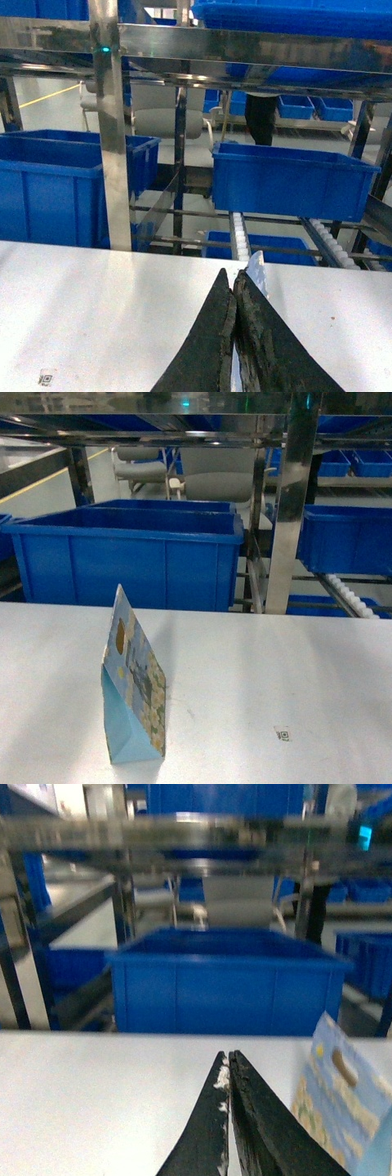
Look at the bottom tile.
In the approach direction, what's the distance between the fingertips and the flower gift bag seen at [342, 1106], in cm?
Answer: 14 cm
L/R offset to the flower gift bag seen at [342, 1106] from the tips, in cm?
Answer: right 13 cm
